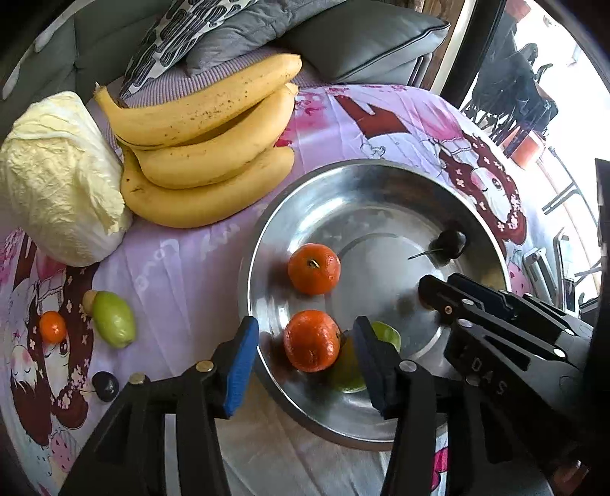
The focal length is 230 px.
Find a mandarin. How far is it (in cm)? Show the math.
Location: (312, 340)
Endpoints: (282, 341), (341, 341)
Size in pixels = 341 − 282 = 59 px
Physical size ≈ 3.7 cm
Distance from the camera = focal length × physical size / size in pixels = 230 × 3.7 / 59 = 14.4 cm
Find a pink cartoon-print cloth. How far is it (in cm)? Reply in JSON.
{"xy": [183, 275], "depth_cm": 17.9}
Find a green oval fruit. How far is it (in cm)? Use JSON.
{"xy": [113, 319], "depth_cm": 13.7}
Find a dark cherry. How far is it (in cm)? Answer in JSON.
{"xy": [450, 242], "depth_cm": 18.8}
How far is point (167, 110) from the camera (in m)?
0.124
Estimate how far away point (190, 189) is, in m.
0.176
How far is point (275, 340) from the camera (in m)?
0.155
